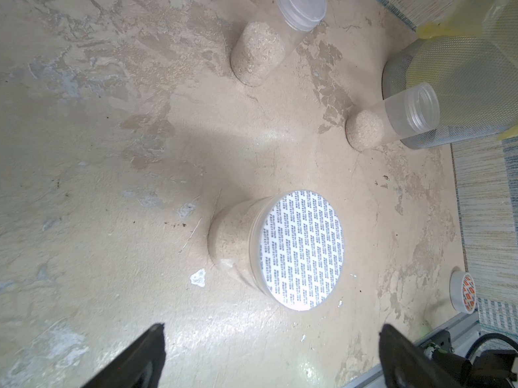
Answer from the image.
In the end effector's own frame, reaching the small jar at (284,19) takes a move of 0.009 metres to the right, 0.128 metres up and 0.188 metres forward.
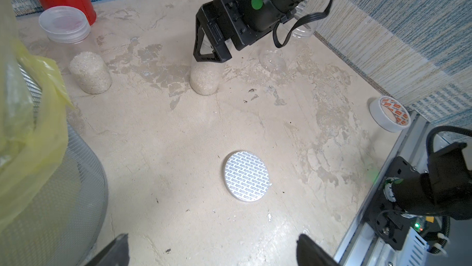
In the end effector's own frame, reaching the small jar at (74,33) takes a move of 0.212 metres to the left, 0.091 metres up and 0.233 metres forward.
